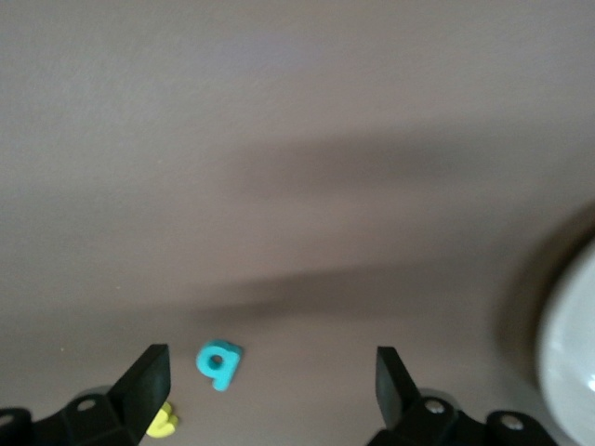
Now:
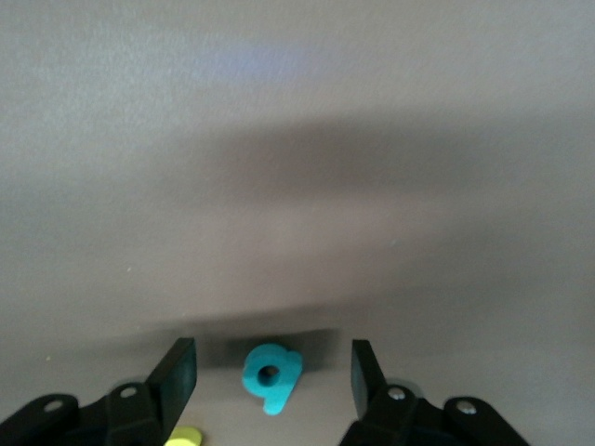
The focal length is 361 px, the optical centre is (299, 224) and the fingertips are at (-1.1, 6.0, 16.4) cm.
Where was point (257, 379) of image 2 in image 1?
[207, 364]
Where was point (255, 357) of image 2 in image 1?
[206, 348]
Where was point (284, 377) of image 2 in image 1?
[227, 364]
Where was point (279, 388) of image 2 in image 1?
[224, 371]
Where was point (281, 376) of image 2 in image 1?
[224, 363]
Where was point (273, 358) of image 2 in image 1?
[218, 350]
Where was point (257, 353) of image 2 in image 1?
[208, 345]
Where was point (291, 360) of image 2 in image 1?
[231, 351]
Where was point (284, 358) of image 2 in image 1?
[227, 349]
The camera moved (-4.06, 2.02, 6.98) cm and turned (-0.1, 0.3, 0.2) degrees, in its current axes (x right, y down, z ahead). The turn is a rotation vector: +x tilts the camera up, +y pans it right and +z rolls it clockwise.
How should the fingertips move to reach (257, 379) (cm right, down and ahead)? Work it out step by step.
Same point in image 1: (207, 364)
Lens distortion: small
Corrected for the turn = (207, 364) rotated by (0.1, -0.3, -0.2) degrees = (206, 364)
Disparity in x = 206 - 257 = -51 px
Pixels from centre = 206 - 299 = -93 px
Depth = (focal length × move right - pixels from centre × move ahead) / disparity = (361 × (-4.06) - (-93) × 6.98) / (-51) = (-1465.66 - (-649.14)) / (-51) = -816.52 / (-51) = 16.0 cm
Right of the camera = (x - centre x) × depth / focal length = (257 - 299) × 16.0 / 361 = -1.9 cm
Down from the camera = (y - centre y) × depth / focal length = (379 - 224) × 16.0 / 361 = 6.9 cm
Offset = (right, down, depth) - fingertips = (-1.9, 6.9, 16.0) - (-1.1, 6.0, 16.4) = (-0.8, 0.9, -0.4) cm
Between the fingers? yes
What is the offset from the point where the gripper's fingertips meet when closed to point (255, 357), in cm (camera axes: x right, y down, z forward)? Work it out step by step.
Same point in image 1: (206, 348)
Lens distortion: small
Corrected for the turn = (206, 348) rotated by (0.1, -0.3, -0.2) degrees = (204, 348)
Disparity in x = 204 - 255 = -51 px
Pixels from centre = 204 - 299 = -95 px
Depth = (focal length × move right - pixels from centre × move ahead) / disparity = (361 × (-4.06) - (-95) × 6.98) / (-51) = (-1465.66 - (-663.1)) / (-51) = -802.56 / (-51) = 15.7 cm
Right of the camera = (x - centre x) × depth / focal length = (255 - 299) × 15.7 / 361 = -1.9 cm
Down from the camera = (y - centre y) × depth / focal length = (357 - 224) × 15.7 / 361 = 5.8 cm
Offset = (right, down, depth) - fingertips = (-1.9, 5.8, 15.7) - (-1.1, 6.0, 16.4) = (-0.8, -0.2, -0.7) cm
Between the fingers? yes
